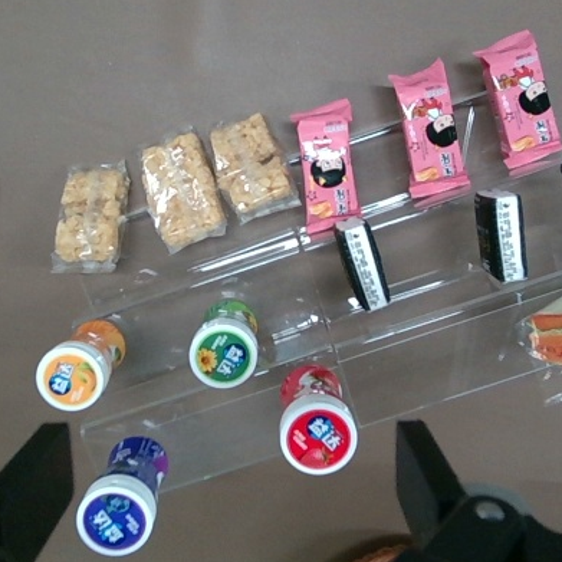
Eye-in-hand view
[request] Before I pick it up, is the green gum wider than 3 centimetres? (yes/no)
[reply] Yes
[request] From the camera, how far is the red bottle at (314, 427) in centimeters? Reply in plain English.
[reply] The distance between the lens and the red bottle at (314, 427) is 38.7 centimetres.
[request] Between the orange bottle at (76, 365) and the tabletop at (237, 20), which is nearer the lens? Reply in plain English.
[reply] Of the tabletop and the orange bottle at (76, 365), the camera is closer to the orange bottle.
